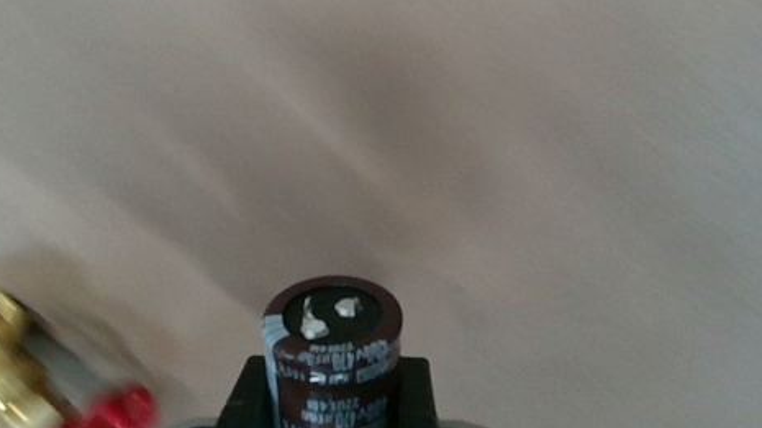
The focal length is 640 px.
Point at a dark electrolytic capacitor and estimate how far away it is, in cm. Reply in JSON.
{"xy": [328, 328], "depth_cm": 13.1}
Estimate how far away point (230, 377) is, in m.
0.20
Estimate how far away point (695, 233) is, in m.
0.15
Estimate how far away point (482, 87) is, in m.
0.15
